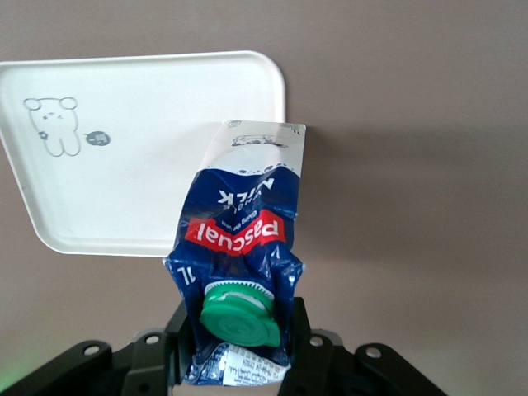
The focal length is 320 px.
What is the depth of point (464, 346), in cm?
40.0
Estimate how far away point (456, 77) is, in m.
0.29
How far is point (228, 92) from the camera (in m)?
0.31
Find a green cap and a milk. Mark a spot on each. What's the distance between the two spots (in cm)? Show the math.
Green cap: pixel (240, 313), depth ~ 13.3 cm
Milk: pixel (243, 218), depth ~ 16.2 cm
Offset in the image plane ~ 3.8 cm
Depth offset = 16.2 - 13.3 = 2.9 cm
Straight-line distance = sqrt(offset in the image plane**2 + depth offset**2) = sqrt(3.8**2 + 2.9**2) = 4.8 cm
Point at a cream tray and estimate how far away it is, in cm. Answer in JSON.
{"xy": [141, 182], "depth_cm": 36.2}
